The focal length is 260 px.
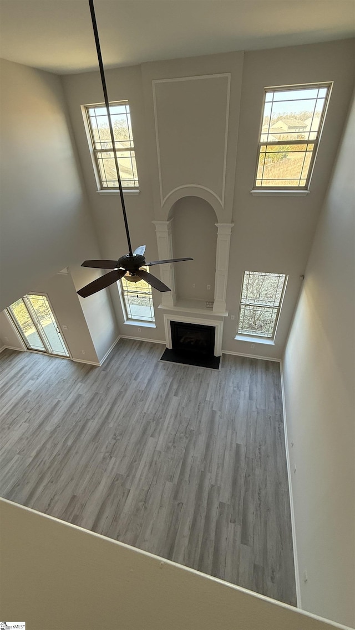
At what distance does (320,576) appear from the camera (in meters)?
2.52

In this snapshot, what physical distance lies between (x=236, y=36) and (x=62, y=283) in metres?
4.64

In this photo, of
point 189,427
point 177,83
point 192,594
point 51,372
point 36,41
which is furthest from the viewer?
point 51,372

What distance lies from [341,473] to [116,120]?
5.79 m

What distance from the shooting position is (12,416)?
5.29m

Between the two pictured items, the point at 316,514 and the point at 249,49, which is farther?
the point at 249,49

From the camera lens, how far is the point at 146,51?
11.2 ft

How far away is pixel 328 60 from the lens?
133 inches

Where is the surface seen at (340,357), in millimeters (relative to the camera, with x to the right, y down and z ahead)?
(1640, 433, 2609)

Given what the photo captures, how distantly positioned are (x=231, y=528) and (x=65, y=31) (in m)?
6.45

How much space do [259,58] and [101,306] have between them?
522 cm

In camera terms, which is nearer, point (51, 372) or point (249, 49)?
point (249, 49)

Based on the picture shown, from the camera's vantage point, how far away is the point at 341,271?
9.70 ft

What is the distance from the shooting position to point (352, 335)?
2.38 metres

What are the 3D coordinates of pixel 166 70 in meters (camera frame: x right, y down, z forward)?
(-0.16, -3.58, 3.78)

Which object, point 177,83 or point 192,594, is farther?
point 177,83

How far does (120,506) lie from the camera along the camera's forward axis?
154 inches

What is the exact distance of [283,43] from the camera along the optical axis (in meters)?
3.30

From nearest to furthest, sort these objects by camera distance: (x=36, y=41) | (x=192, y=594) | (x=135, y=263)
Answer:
(x=192, y=594), (x=135, y=263), (x=36, y=41)

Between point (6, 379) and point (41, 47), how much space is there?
20.3 ft

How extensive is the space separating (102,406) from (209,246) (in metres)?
4.01

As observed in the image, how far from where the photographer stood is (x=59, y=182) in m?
4.44

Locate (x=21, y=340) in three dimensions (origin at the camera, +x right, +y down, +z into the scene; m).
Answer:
(-4.16, 0.69, 6.91)
